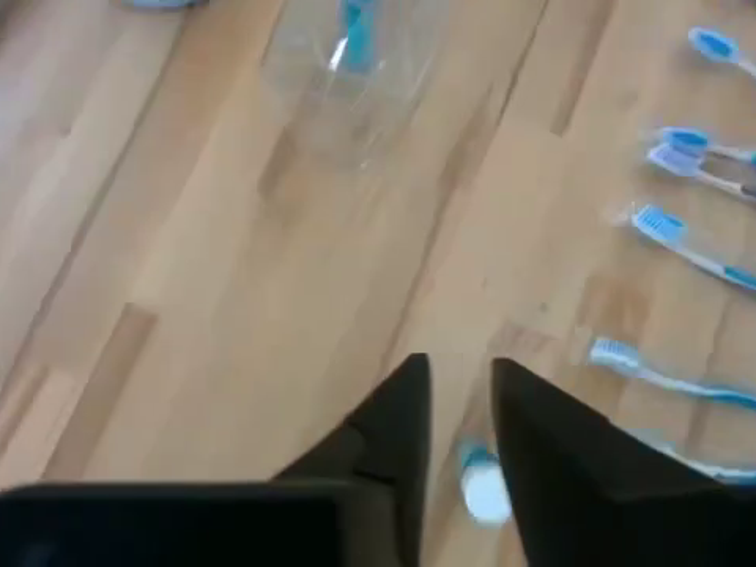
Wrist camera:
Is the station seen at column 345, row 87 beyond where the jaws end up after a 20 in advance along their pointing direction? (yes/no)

No

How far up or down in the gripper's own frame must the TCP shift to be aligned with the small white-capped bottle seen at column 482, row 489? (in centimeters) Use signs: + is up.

-10.0

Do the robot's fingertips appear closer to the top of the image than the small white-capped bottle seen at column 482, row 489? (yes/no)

Yes

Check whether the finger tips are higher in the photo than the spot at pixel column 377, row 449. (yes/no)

Yes

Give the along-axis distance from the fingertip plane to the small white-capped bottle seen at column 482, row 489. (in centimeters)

7.9

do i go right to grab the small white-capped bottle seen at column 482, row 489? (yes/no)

Yes

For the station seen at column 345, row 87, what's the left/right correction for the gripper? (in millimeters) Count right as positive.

-58

